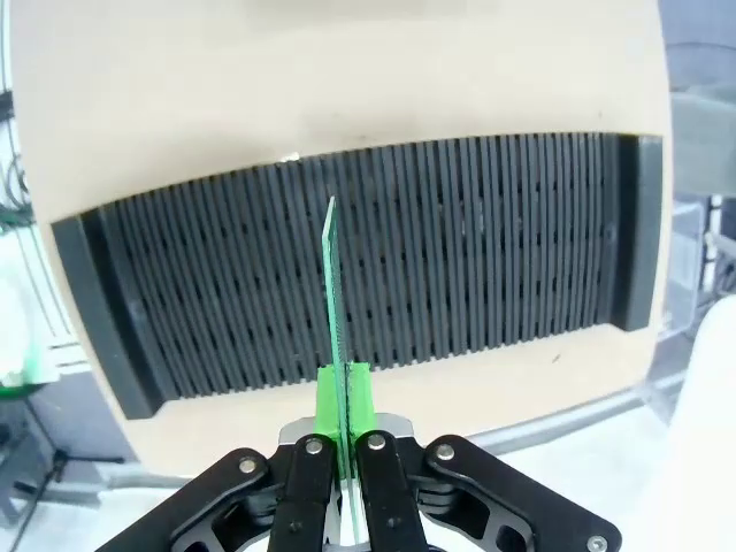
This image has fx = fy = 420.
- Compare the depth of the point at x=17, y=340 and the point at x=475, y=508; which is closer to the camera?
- The point at x=475, y=508
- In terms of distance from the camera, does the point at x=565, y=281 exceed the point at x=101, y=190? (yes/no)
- Yes
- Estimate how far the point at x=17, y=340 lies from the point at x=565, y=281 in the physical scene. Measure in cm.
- 67.1 cm
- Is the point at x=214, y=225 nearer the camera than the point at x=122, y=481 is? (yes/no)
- Yes
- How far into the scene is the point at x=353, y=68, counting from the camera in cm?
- 27.3 cm
